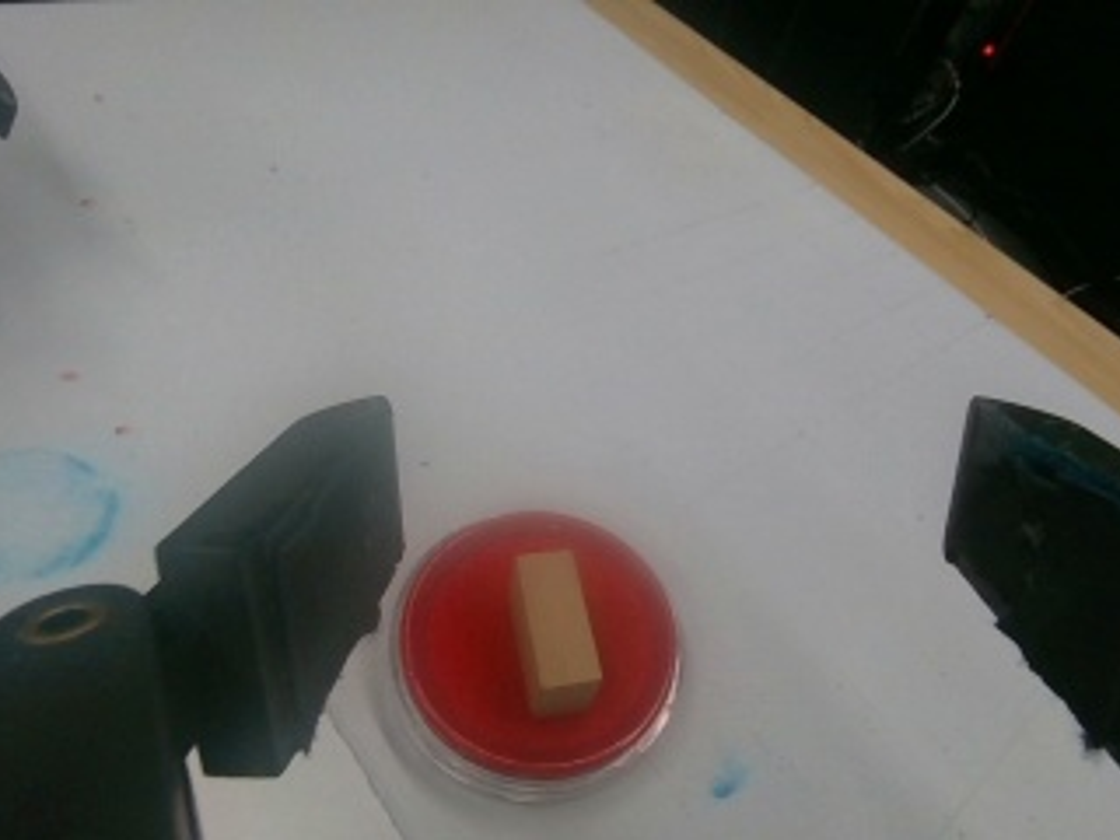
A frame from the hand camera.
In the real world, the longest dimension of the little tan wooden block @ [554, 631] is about 0.04 meters.
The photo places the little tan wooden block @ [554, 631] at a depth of 0.18 meters.
